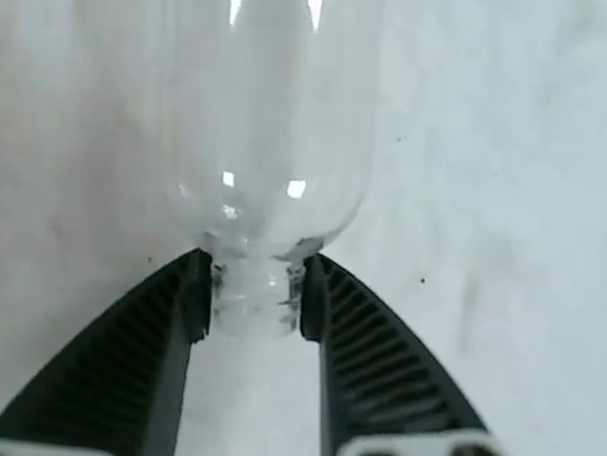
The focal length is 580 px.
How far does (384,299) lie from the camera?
0.157 meters

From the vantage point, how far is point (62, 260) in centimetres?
13.8

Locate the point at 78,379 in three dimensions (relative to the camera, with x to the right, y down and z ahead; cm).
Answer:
(-3.8, 2.5, 9.6)

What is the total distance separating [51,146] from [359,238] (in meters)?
0.081

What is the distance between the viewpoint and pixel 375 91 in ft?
0.504

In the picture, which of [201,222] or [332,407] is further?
[201,222]

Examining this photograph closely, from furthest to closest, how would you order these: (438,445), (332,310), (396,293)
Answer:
(396,293) > (332,310) > (438,445)

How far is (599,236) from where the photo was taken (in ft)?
0.561

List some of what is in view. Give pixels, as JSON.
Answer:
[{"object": "topless clear bottle", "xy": [269, 71]}]

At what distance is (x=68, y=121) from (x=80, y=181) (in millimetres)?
15

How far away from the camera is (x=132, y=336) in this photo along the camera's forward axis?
108mm

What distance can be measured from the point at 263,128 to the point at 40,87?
54 millimetres

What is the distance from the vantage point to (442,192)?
0.159m

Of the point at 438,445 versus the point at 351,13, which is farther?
the point at 351,13

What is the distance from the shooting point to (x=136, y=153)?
0.463ft

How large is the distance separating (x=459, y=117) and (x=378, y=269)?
4.7cm

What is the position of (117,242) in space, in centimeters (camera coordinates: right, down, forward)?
(-4.6, 0.4, 14.2)

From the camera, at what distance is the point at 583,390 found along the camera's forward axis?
173 millimetres
